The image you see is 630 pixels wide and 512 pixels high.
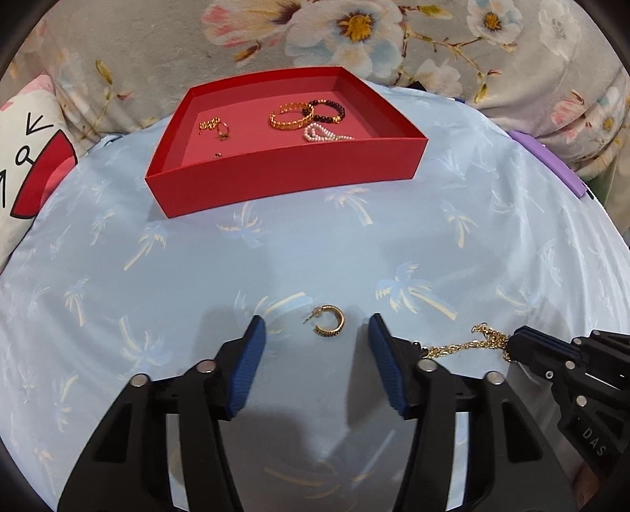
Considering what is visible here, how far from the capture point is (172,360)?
11.0cm

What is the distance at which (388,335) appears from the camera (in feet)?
0.319

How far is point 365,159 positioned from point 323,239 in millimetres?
80

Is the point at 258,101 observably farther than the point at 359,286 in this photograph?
Yes

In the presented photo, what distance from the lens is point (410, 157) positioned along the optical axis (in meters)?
0.195

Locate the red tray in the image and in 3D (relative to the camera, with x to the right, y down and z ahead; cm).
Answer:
(275,177), at (-3.1, -6.2, 18.1)

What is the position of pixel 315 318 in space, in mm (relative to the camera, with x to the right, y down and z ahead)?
(0, 34, 130)

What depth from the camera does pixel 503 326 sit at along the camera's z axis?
12.0cm

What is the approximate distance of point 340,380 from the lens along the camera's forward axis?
0.355 feet

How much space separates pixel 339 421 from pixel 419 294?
8.9cm

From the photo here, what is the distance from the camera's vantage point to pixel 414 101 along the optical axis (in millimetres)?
324

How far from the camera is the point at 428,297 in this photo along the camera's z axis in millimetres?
138

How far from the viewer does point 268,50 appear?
0.306 metres

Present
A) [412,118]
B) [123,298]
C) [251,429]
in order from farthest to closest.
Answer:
[412,118] > [123,298] > [251,429]

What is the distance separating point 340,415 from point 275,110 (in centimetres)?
34.9

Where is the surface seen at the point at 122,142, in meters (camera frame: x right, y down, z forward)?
(-0.333, -0.196, 0.284)

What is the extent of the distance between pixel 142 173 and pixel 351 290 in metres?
0.283

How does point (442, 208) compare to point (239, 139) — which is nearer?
point (442, 208)
